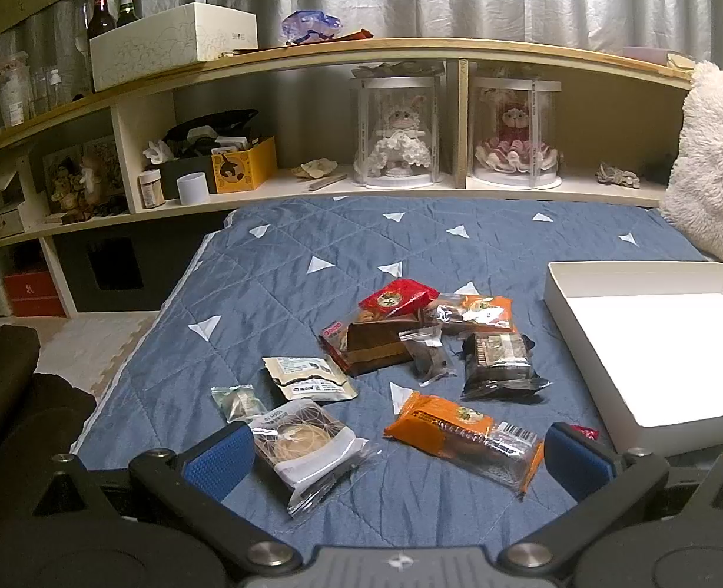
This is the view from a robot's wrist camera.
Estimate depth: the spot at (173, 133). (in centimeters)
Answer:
93.7cm
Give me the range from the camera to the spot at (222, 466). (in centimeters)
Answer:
11.4cm
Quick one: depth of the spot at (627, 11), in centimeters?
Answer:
81.4cm
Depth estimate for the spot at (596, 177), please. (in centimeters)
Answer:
88.4cm
